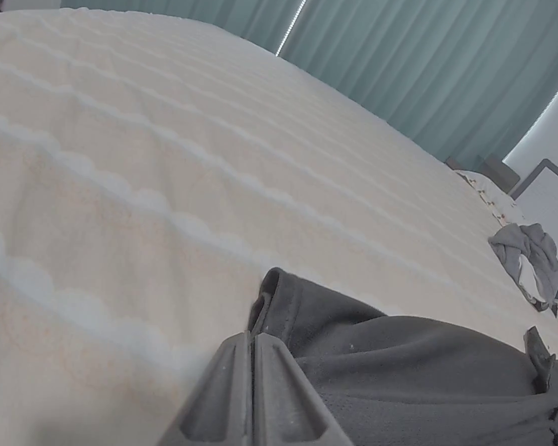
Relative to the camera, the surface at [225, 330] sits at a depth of 4.7 inches.
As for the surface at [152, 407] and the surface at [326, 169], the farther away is the surface at [326, 169].
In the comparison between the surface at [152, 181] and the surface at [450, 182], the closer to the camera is the surface at [152, 181].
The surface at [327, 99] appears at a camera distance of 29.1 inches.
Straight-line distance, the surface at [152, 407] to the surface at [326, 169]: 11.6 inches.
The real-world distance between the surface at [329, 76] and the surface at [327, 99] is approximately 31.6 inches.
